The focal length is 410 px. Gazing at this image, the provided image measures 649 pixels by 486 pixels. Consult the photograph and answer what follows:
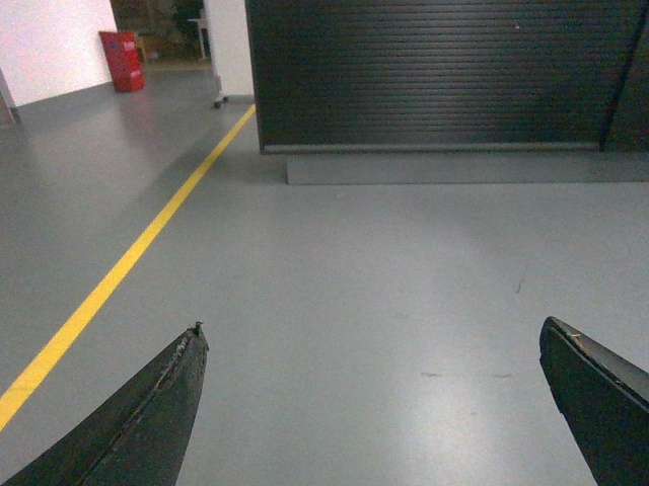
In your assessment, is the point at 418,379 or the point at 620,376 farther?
the point at 418,379

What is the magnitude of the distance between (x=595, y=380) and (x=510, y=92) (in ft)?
5.808

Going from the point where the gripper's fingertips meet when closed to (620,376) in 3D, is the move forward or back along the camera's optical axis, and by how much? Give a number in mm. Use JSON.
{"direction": "back", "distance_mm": 25}

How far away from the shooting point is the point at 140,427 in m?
0.072

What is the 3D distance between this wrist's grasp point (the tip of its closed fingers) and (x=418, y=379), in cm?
77.4

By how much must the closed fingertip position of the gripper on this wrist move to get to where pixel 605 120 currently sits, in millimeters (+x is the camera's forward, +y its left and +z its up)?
(1538, -1086, 556)

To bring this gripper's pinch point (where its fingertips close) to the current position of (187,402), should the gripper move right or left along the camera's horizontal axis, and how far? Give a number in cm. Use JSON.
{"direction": "left", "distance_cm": 4.1}

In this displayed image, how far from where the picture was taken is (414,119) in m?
1.652

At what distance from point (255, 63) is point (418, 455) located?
147.3 centimetres

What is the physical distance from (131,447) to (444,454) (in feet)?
2.397

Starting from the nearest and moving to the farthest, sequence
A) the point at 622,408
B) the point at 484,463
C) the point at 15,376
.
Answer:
the point at 622,408
the point at 484,463
the point at 15,376

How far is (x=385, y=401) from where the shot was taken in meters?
0.781

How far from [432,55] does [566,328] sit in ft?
5.487

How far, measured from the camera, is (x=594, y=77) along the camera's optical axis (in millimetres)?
1558

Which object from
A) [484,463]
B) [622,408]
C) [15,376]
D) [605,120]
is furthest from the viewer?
[605,120]

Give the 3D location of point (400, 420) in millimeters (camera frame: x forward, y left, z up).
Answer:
(749, -121, -310)

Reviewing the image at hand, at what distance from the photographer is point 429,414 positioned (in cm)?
75.7

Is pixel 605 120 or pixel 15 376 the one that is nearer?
pixel 15 376

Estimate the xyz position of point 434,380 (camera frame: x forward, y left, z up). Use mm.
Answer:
(817, -200, -256)

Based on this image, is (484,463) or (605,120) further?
(605,120)

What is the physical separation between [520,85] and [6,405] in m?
1.836

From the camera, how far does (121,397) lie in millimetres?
75

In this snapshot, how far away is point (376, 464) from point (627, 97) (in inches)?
66.59

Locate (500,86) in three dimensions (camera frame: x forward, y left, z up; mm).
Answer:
(1586, -647, 651)

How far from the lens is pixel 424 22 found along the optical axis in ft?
4.882

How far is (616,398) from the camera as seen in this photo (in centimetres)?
7.5

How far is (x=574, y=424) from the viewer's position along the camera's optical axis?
0.087 meters
